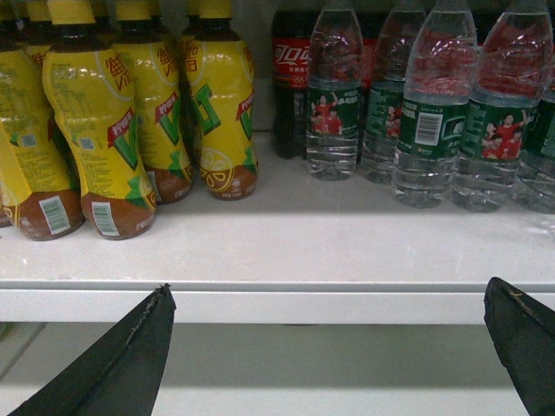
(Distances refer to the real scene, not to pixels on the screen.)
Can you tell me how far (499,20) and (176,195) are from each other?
361 millimetres

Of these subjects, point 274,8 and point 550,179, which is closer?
point 550,179

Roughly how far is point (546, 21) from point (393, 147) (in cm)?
17.7

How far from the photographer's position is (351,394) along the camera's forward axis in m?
0.491

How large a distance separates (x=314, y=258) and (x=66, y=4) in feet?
0.905

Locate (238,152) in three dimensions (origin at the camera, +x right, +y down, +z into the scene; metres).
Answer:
(-0.041, -0.059, 0.408)

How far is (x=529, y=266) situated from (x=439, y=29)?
228 millimetres

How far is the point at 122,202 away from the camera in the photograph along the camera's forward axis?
0.348 metres

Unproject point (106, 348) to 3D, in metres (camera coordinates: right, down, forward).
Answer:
(-0.034, 0.028, 0.076)

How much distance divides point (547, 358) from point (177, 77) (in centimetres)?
38.2

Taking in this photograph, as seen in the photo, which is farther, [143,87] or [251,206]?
[251,206]

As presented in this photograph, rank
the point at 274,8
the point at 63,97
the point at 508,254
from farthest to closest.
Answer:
the point at 274,8 > the point at 508,254 > the point at 63,97

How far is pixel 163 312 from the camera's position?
93 millimetres

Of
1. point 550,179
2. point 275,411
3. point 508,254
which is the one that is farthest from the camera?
point 275,411

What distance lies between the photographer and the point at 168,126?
391 mm

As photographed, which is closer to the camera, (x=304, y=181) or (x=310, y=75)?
(x=310, y=75)

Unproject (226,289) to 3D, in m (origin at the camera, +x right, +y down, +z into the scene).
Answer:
(-0.042, 0.068, 0.317)

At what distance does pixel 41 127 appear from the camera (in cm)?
33.2

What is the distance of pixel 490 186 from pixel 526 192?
5.1cm

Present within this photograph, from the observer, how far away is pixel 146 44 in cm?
35.6

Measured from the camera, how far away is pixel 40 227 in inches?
14.14

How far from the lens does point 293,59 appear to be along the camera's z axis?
463 millimetres

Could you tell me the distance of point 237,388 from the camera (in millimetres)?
505
